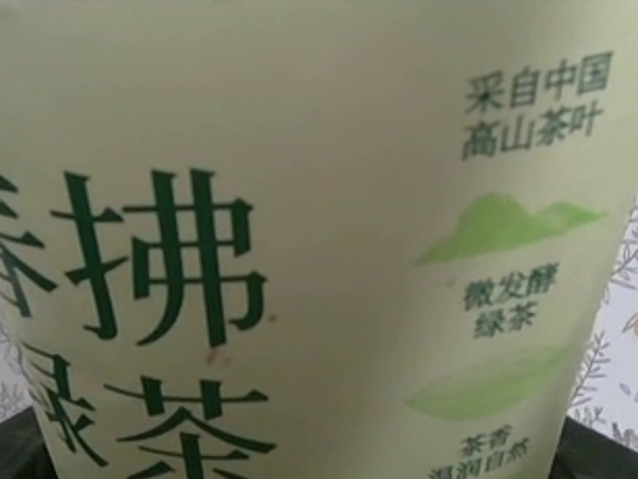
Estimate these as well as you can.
Operator: Tell me the distance from the camera to the pale-labelled green-tea bottle at x=324, y=305.
Robot: Approximately 60 mm
Operator: Compute the depth of the point at x=5, y=280 in camera coordinates.
Robot: Approximately 66 mm
Operator: i need the depth for the point at x=541, y=287
Robot: Approximately 65 mm
Operator: Determine the distance from the pale-labelled green-tea bottle at x=324, y=305 to the point at x=5, y=280.
Robot: Approximately 27 mm
